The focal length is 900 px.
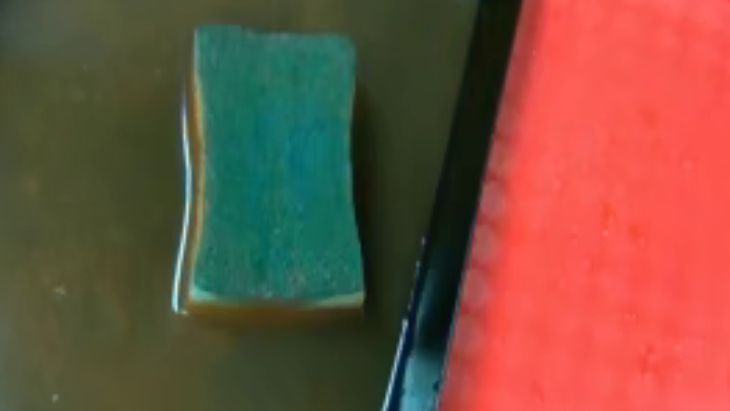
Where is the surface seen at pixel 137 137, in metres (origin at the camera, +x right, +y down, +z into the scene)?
(-0.076, -0.022, 0.310)

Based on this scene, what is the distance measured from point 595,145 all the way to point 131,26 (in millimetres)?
178

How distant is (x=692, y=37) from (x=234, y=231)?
220 mm

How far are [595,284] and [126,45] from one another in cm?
18.8

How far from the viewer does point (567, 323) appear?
12.66 inches

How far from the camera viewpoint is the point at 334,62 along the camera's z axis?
0.995ft

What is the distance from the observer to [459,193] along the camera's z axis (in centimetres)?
31.7

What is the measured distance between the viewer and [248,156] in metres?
0.286

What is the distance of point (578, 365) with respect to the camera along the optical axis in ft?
1.039

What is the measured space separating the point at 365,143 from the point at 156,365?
0.107m

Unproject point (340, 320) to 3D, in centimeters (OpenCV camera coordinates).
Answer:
(-0.8, 3.9, 30.3)

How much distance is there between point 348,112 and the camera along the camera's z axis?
298mm

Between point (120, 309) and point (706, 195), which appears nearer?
point (120, 309)

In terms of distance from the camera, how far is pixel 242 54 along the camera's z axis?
297 millimetres

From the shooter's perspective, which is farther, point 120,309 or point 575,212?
point 575,212

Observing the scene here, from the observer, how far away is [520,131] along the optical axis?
1.130ft

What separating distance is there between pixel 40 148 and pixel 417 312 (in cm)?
13.6

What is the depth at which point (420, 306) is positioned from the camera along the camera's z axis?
307 mm

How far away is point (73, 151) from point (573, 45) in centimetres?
19.5

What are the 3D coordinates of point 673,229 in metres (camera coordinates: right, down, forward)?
(0.120, 0.009, 0.345)
